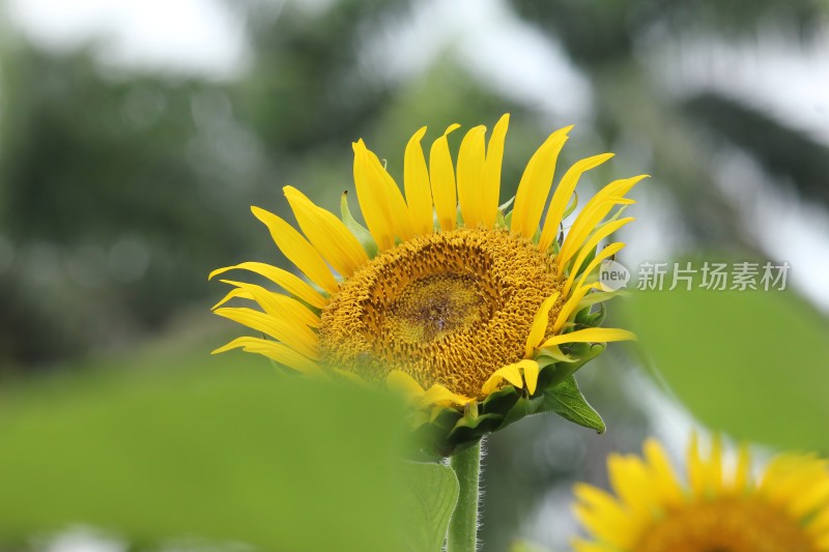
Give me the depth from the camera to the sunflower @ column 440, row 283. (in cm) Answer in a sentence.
The distance from the camera to the sunflower @ column 440, row 283 is 59 cm.
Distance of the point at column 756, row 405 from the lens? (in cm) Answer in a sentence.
The point at column 756, row 405 appears at a camera distance of 27 cm.
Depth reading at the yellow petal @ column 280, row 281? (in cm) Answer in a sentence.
The yellow petal @ column 280, row 281 has a depth from the camera of 57 cm.
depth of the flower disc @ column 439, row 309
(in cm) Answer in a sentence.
The z-distance from the camera to the flower disc @ column 439, row 309 is 58 cm.
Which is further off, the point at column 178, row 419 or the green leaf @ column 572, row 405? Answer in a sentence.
Between the point at column 178, row 419 and the green leaf @ column 572, row 405, the more distant from the lens is the green leaf @ column 572, row 405.
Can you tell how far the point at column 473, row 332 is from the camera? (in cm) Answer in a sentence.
The point at column 473, row 332 sits 55 cm from the camera.
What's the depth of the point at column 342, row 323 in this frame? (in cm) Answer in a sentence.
The photo places the point at column 342, row 323 at a depth of 56 cm.
